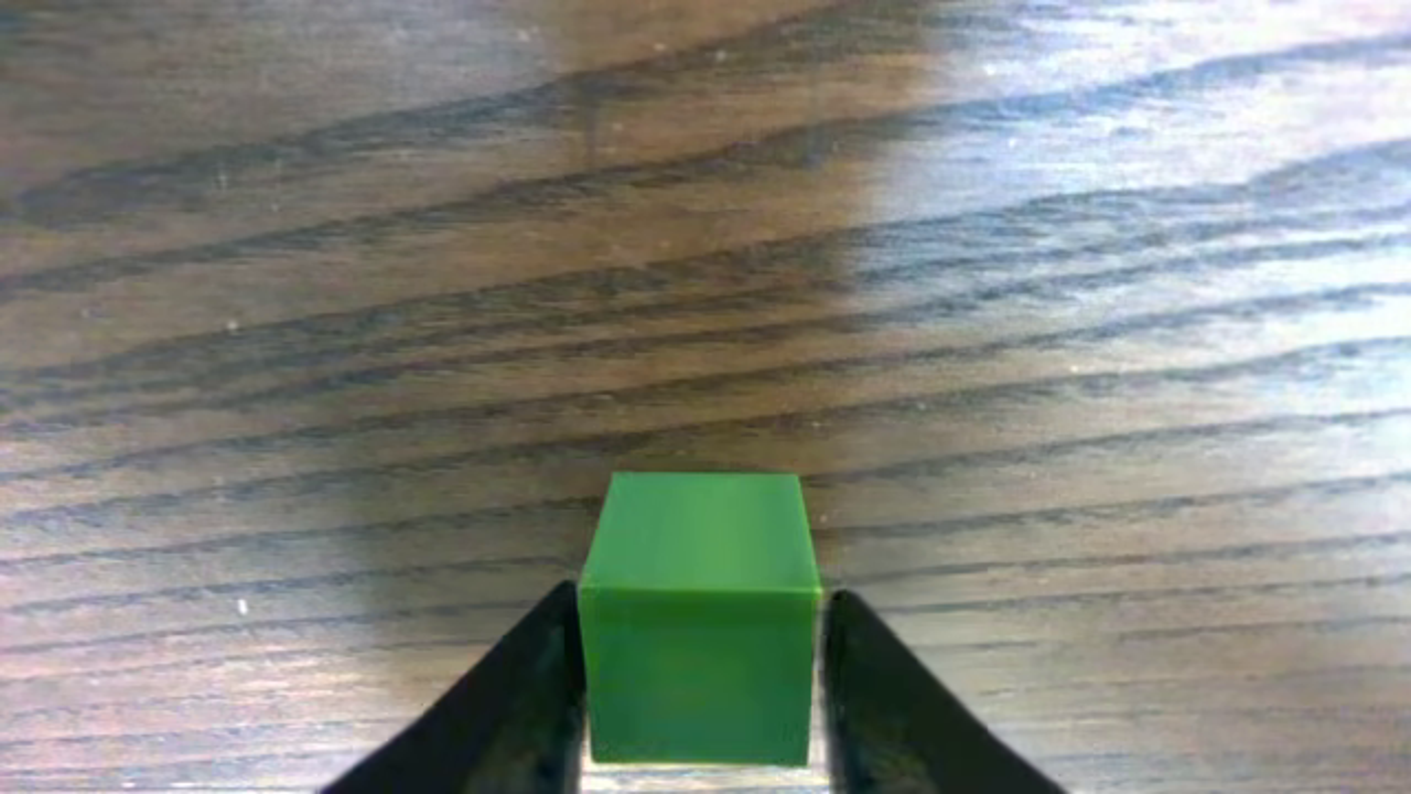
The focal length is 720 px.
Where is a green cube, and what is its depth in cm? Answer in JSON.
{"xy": [697, 596], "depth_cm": 7.7}
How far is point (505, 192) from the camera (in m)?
0.087
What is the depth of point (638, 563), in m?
0.081
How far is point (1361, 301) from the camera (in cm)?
9.0
